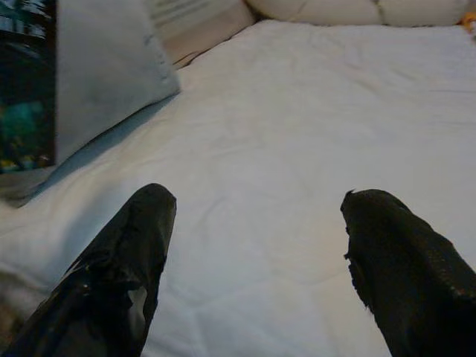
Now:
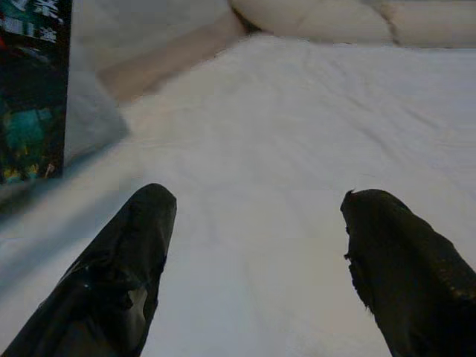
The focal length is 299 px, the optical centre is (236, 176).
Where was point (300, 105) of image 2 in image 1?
[307, 69]
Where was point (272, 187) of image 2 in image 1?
[295, 115]
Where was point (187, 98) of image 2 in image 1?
[220, 67]
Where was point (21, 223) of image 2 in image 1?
[133, 136]
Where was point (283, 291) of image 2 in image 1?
[310, 160]
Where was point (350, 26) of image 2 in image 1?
[344, 10]
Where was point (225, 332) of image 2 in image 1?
[279, 177]
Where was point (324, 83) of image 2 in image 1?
[325, 54]
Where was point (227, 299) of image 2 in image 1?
[277, 164]
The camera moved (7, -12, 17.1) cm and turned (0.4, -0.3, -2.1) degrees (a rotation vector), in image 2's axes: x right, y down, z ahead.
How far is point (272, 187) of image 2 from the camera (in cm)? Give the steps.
Same point in image 1: (295, 115)
Lens distortion: small
With the camera's turn undone = (295, 115) rotated by (-0.4, 0.3, 2.1) degrees = (299, 119)
Shift in y = 119 − 187 = -68 px
Pixels from centre = 119 − 176 = -57 px
Depth = (focal length × move down − pixels from centre × move ahead) ÷ shift = (299 × (-12) − (-57) × 17.1) ÷ (-68) = (-3588 − (-974.7)) ÷ (-68) = -2613.3 ÷ (-68) = 38.4 cm
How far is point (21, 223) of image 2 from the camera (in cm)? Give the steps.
Same point in image 1: (133, 136)
Lens distortion: small
With the camera's turn undone = (133, 136) rotated by (-0.4, 0.3, 2.1) degrees = (136, 134)
Shift in x = 136 − 21 = 115 px
Pixels from centre = 136 − 236 = -100 px
Depth = (focal length × move right − pixels from centre × move ahead) ÷ shift = (299 × 7 − (-100) × 17.1) ÷ 115 = (2093 − (-1710)) ÷ 115 = 3803 ÷ 115 = 33.1 cm
